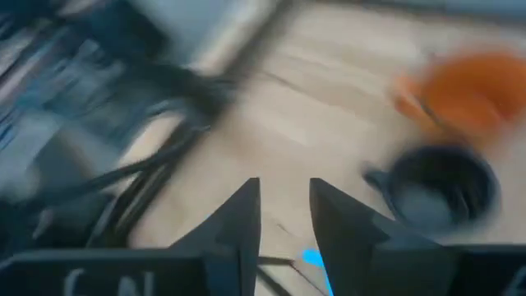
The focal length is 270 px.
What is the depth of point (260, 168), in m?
0.532
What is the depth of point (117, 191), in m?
0.621
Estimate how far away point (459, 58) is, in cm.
31.8
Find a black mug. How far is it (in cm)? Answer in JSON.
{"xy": [440, 193], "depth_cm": 30.1}
